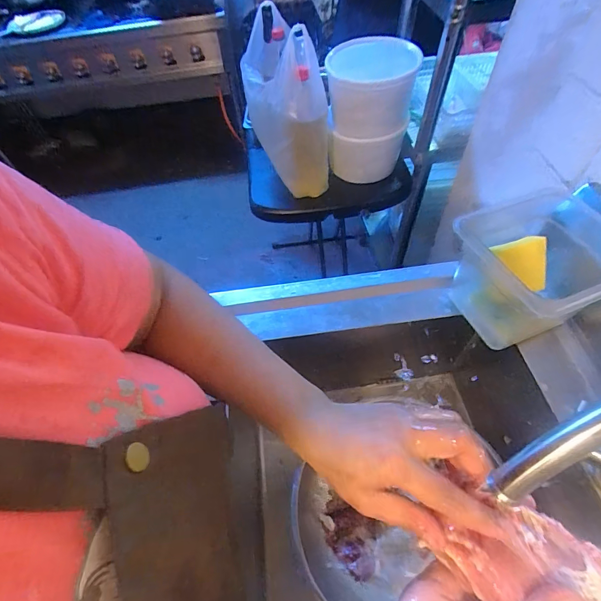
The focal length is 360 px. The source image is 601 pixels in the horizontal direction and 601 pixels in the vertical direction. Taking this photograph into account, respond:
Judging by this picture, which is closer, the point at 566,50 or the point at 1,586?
the point at 1,586

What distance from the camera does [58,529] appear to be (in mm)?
161

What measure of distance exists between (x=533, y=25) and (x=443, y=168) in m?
0.68

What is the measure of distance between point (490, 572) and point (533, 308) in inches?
12.49

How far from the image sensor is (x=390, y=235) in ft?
5.19

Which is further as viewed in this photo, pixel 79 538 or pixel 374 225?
pixel 374 225

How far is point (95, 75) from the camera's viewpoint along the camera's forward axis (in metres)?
1.80

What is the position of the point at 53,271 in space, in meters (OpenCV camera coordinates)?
(-0.137, -0.016, 0.194)

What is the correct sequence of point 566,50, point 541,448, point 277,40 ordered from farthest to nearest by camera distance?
point 277,40, point 566,50, point 541,448

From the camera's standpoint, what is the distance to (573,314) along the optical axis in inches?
19.12

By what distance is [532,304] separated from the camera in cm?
45.6

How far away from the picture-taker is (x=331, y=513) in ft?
1.85

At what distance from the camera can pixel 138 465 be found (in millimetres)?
200

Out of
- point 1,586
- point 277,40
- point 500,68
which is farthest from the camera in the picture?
point 277,40

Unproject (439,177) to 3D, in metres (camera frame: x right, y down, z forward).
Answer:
(0.474, -0.422, 1.225)

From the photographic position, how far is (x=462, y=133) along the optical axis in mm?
903

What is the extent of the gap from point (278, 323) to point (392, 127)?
57.6 centimetres

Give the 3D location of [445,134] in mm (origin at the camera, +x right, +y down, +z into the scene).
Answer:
(360, -415, 890)

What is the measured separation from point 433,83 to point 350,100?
0.598 ft

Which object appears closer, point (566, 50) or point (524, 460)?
point (524, 460)

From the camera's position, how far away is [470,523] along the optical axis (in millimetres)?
254

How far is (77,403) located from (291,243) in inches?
62.23

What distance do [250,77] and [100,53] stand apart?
1.36m
